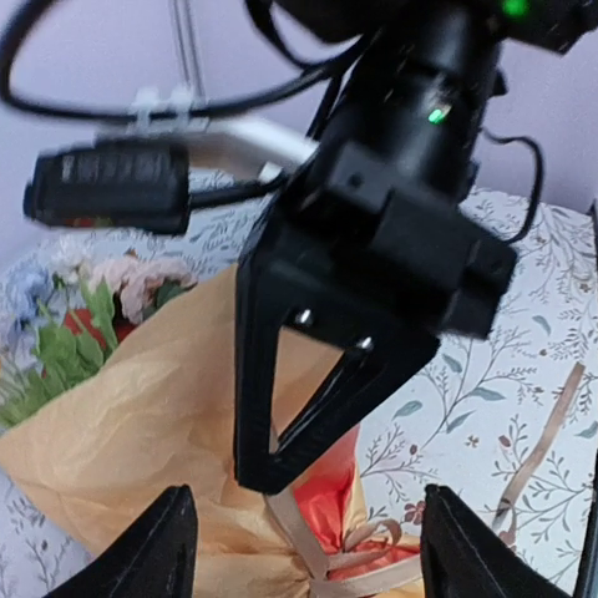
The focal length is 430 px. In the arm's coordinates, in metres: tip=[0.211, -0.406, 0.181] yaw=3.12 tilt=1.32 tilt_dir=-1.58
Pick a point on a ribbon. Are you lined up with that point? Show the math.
Ribbon: pixel (334, 562)
Going straight down, the gripper lands: below the picture
Gap right in the picture ≈ 0.008 m
Gap up in the picture ≈ 0.017 m
Picture right, in the arm's axes = (cos(yaw), sin(yaw)) = (cos(3.12), sin(3.12)) = (-1.000, 0.022)
Picture up, in the arm's axes = (-sin(yaw), cos(yaw)) = (-0.022, -1.000)
Move = gap right × picture right + gap up × picture up = 0.008 × (-1.000, 0.022) + 0.017 × (-0.022, -1.000) = (-0.008, -0.017) m
Goal = tip + move = (0.211, -0.406) + (-0.008, -0.017) = (0.203, -0.423) m
Distance to move = √((-0.008)² + (-0.017)²) = 0.019 m
Lined up (within 0.02 m)? 0.019 < 0.02, so yes
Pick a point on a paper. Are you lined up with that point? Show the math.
Paper: pixel (148, 411)
Going straight down, the gripper lands: below the picture
Gap right in the picture ≈ -0.097 m
Gap up in the picture ≈ 0.093 m
Picture right, in the arm's axes = (cos(yaw), sin(yaw)) = (cos(3.12), sin(3.12)) = (-1.000, 0.022)
Picture up, in the arm's axes = (-sin(yaw), cos(yaw)) = (-0.022, -1.000)
Move = gap right × picture right + gap up × picture up = -0.097 × (-1.000, 0.022) + 0.093 × (-0.022, -1.000) = (0.095, -0.095) m
Goal = tip + move = (0.211, -0.406) + (0.095, -0.095) = (0.306, -0.501) m
Distance to move = √(0.095² + (-0.095)²) = 0.134 m
Lined up (within 0.02 m)? 0.134 ≥ 0.02, so no
